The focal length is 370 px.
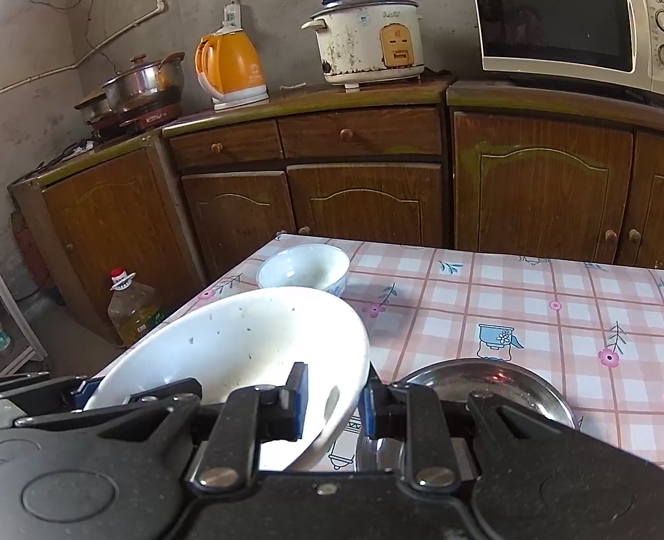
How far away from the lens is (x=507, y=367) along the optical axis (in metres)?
0.343

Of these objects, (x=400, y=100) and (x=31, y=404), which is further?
(x=400, y=100)

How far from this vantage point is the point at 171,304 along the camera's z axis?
1.155 metres

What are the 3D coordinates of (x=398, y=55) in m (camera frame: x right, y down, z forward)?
(0.157, -0.502, 0.753)

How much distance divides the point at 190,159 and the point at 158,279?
40.8 centimetres

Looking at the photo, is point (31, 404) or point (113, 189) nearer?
point (31, 404)

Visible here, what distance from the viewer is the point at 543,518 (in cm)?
4.0

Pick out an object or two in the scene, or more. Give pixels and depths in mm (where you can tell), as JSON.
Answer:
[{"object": "metal bowl", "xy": [489, 386]}, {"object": "pink checked cloth", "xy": [549, 319], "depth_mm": 430}]

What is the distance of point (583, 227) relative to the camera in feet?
2.022

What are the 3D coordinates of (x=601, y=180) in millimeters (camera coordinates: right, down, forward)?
(513, -174, 555)

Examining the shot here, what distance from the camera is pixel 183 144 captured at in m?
0.928

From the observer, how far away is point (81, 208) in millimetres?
912

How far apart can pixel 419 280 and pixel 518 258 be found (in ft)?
0.595

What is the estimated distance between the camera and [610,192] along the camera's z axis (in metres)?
0.555

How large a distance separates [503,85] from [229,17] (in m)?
1.019

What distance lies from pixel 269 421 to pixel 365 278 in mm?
486

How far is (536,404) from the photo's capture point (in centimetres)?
30.8

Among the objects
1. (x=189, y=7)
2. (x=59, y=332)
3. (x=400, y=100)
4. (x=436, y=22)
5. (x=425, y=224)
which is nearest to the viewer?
(x=400, y=100)
